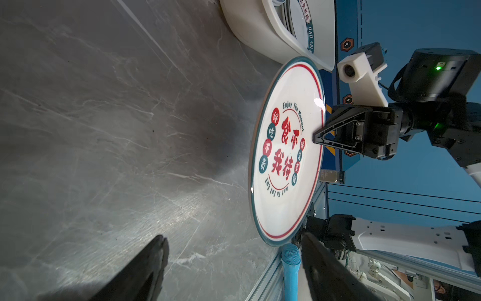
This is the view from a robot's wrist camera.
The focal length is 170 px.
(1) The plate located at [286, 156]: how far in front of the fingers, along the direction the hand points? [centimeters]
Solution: 12.2
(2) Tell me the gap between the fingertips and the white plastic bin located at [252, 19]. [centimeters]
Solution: 26.5
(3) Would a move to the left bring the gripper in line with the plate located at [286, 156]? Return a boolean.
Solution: False
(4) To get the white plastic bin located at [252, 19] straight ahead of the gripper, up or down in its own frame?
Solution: up
